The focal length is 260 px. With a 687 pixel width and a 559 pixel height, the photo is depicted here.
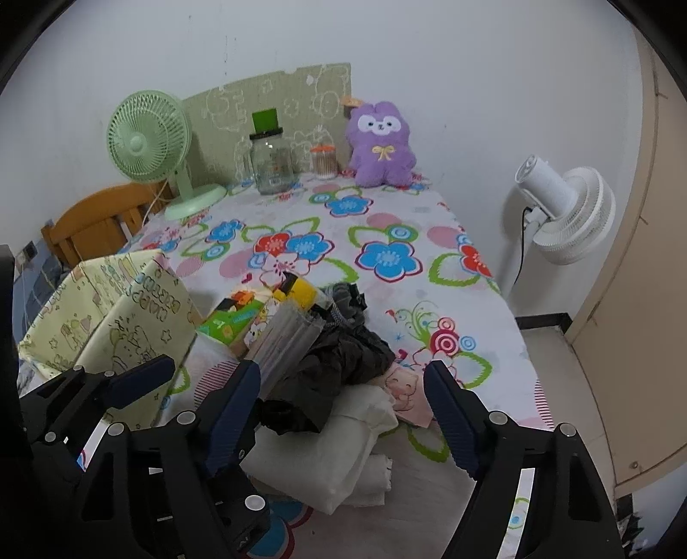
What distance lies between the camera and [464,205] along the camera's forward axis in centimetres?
66.5

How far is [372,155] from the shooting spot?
46.9cm

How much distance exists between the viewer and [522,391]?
172mm

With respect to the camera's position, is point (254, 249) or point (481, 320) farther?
point (254, 249)

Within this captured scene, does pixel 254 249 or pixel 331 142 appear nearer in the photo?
pixel 254 249

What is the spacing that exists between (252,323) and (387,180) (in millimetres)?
407

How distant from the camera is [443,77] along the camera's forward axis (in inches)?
17.10

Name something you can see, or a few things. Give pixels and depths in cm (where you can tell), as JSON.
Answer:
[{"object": "glass jar", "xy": [270, 164]}, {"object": "grey sock", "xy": [350, 299], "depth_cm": 21.4}, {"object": "green fan", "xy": [150, 142], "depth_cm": 34.7}, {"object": "folded white cloth", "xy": [330, 456], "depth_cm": 12.6}, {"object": "black cloth", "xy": [344, 360], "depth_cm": 15.6}, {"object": "white floor fan", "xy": [567, 215]}]

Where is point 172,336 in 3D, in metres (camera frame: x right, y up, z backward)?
(-0.157, -0.039, -0.209)

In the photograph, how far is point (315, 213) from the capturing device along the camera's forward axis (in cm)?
42.9

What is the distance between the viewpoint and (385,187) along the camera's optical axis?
19.78 inches

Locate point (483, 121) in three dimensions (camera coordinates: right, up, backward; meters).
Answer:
(0.364, 0.442, -0.496)

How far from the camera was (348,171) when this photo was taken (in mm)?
600

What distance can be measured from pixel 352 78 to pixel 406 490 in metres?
0.71

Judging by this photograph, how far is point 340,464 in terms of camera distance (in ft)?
0.40

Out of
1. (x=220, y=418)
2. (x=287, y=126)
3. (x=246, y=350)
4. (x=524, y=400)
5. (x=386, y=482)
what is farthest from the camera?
(x=287, y=126)

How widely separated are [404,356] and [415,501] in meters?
0.12

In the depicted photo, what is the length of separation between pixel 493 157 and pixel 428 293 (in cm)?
57.0
